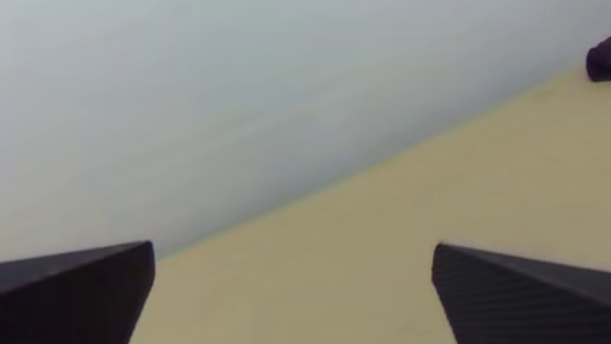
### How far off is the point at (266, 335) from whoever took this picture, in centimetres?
29.8

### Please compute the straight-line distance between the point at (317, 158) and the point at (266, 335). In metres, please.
0.394

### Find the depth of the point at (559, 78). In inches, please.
22.7

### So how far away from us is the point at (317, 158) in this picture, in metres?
0.668

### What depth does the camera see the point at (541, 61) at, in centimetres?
85.9

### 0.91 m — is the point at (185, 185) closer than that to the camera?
Yep

